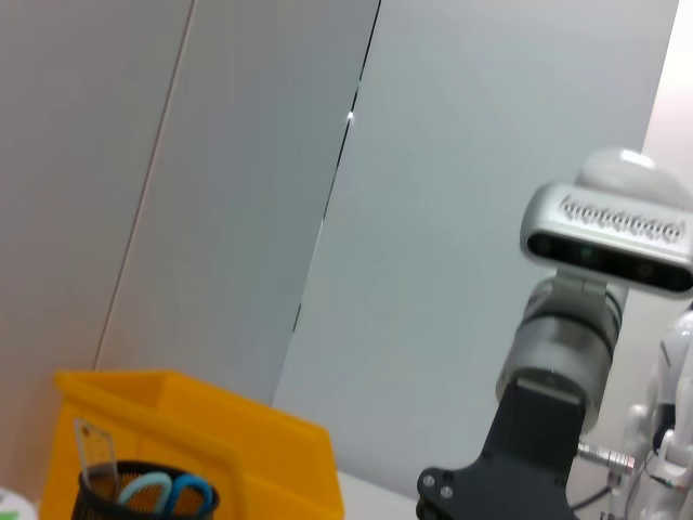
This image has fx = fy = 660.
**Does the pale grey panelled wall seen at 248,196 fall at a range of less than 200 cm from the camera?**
yes

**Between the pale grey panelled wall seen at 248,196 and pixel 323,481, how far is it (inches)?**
13.7 in or so.

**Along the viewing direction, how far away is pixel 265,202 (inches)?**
Close to 32.1 in.

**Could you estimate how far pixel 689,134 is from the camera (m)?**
Close to 2.633 m.

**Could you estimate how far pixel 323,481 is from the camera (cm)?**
Roughly 56.7 cm from the viewpoint.

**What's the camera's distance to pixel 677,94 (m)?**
Its depth is about 2.672 m.

